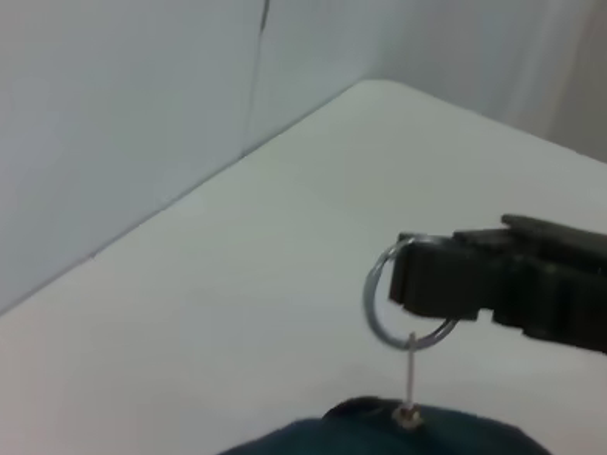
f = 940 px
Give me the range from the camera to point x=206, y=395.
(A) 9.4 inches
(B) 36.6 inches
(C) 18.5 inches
(C)
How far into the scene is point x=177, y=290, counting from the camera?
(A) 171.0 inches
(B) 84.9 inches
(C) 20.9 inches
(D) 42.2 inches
(C)
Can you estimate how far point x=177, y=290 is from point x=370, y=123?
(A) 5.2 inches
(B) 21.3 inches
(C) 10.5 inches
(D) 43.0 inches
(C)
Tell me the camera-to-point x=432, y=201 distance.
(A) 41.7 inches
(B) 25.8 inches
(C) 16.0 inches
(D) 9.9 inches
(B)
